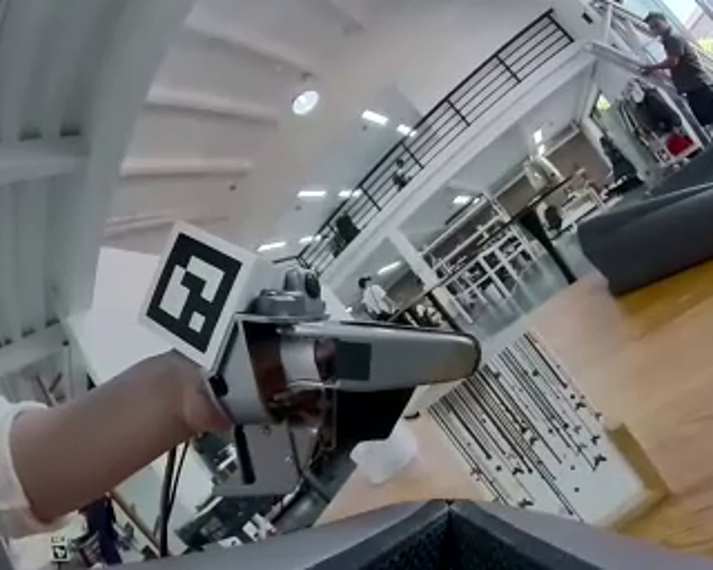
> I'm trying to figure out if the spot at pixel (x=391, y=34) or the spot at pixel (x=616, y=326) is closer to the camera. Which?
The nearer one is the spot at pixel (x=616, y=326).
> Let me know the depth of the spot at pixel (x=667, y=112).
Roughly 10.2 feet.
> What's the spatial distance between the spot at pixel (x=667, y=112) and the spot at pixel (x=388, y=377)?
They're about 18.3 feet apart.
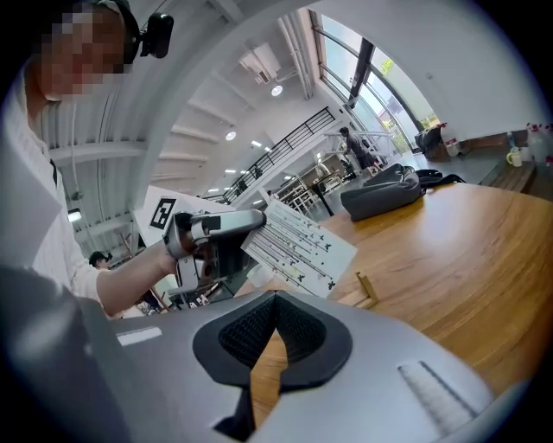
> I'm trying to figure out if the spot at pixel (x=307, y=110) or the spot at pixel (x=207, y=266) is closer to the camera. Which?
The nearer one is the spot at pixel (x=207, y=266).
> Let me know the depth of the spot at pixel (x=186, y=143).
Roughly 13.3 feet.
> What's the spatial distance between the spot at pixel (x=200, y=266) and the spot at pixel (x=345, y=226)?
They're about 1.9 feet apart.
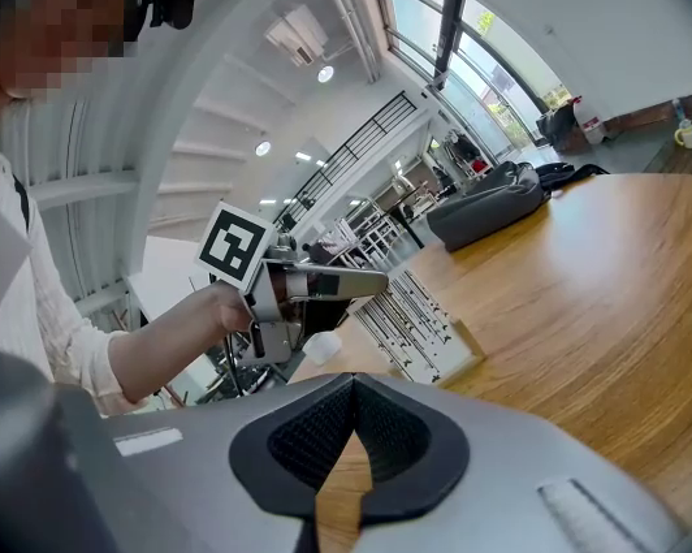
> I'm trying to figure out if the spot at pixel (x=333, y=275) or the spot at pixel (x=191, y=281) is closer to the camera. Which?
The nearer one is the spot at pixel (x=333, y=275).
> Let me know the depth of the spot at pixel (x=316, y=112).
Roughly 15.0 feet.
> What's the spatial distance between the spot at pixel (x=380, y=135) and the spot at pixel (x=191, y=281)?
They're about 19.2 feet apart.
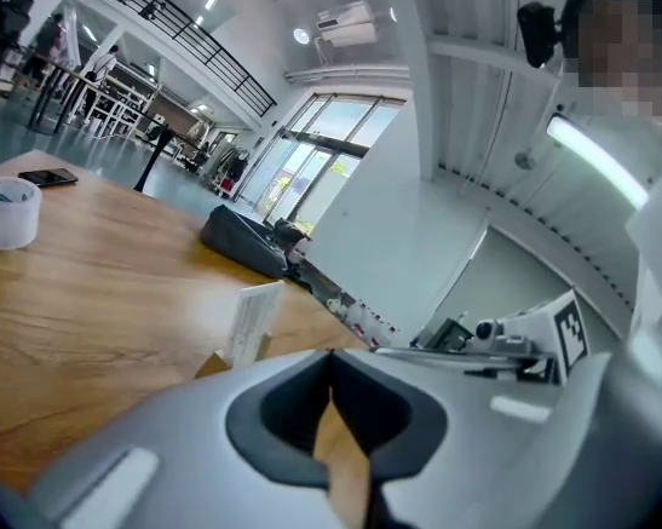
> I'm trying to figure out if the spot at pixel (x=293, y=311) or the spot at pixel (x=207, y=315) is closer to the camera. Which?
The nearer one is the spot at pixel (x=207, y=315).
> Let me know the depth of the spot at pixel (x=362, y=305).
Roughly 8.5 feet.
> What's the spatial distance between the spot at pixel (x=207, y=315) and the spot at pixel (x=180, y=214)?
They're about 1.7 feet apart.
